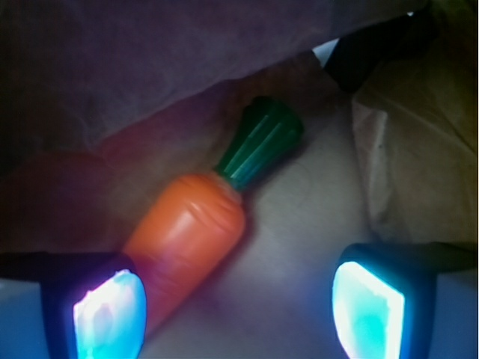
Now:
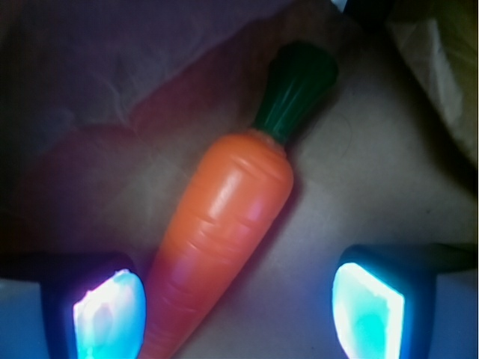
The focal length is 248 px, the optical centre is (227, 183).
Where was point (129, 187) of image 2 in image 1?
[91, 205]
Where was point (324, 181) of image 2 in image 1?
[277, 227]
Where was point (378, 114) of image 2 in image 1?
[338, 172]
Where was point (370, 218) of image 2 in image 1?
[310, 270]
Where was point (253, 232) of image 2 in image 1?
[197, 269]
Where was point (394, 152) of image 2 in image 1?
[345, 212]
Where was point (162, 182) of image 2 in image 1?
[125, 204]
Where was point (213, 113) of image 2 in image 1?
[185, 146]
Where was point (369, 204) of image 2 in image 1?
[312, 257]
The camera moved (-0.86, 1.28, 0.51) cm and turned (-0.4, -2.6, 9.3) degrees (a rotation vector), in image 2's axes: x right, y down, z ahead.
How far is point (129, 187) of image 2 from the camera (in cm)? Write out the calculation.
Match in image 1: (91, 205)
Lens distortion: small
Corrected for the turn = (91, 205) rotated by (0.4, 2.6, -9.3) degrees = (110, 223)
Disparity in y = 223 - 187 = 36 px
Pixels from centre = 223 - 183 = 40 px
Depth = (focal length · move down - pixels from centre · move ahead) / disparity = (248 · 1.28 - 40 · 0.51) / 36 = (317.44 - 20.4) / 36 = 297.04 / 36 = 8.3 cm
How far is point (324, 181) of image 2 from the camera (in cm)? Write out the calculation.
Match in image 1: (277, 227)
Lens distortion: small
Corrected for the turn = (277, 227) rotated by (0.4, 2.6, -9.3) degrees = (295, 216)
Disparity in y = 216 - 181 = 35 px
Pixels from centre = 216 - 183 = 33 px
Depth = (focal length · move down - pixels from centre · move ahead) / disparity = (248 · 1.28 - 33 · 0.51) / 35 = (317.44 - 16.83) / 35 = 300.61 / 35 = 8.6 cm
